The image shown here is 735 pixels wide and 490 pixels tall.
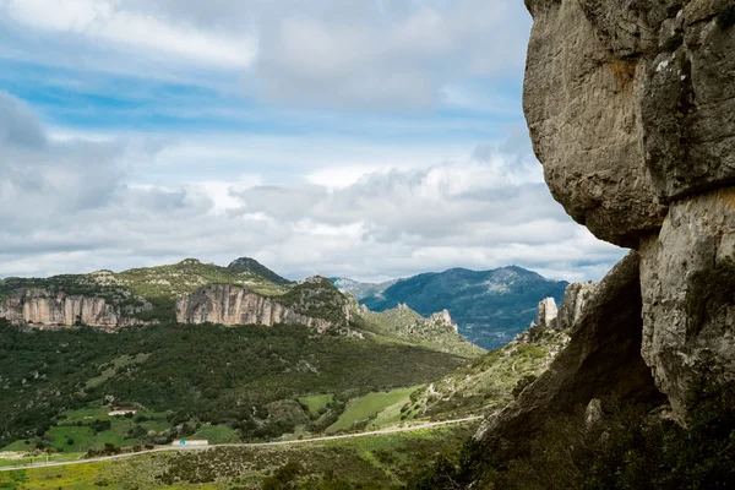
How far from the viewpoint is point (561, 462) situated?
73.8ft

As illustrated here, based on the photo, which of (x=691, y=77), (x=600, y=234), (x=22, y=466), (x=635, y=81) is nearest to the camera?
(x=691, y=77)

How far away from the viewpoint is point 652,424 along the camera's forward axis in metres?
20.1

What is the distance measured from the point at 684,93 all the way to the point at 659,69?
1087 millimetres

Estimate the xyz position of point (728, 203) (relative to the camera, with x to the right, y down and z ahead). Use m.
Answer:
(9.19, -1.05, 15.35)

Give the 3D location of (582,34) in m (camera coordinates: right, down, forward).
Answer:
(7.56, -7.38, 21.19)

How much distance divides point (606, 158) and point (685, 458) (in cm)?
967

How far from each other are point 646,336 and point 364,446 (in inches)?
2008

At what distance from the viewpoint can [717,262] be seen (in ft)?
50.1

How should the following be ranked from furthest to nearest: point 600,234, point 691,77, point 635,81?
point 600,234, point 635,81, point 691,77

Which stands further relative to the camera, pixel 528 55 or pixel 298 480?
pixel 298 480

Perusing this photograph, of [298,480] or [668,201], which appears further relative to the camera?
[298,480]

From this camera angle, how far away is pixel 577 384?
90.1ft

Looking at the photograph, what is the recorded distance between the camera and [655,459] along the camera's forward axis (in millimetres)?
17188

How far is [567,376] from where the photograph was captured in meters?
27.5

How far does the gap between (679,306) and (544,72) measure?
11229 millimetres

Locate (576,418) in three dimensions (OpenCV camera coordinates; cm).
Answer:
(884, 734, 2552)

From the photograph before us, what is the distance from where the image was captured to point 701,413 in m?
15.2

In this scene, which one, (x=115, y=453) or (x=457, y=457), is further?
(x=115, y=453)

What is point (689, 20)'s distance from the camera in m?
15.4

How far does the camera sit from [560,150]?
73.9ft

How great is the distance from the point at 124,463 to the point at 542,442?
49882 millimetres

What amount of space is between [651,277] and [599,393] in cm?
1009
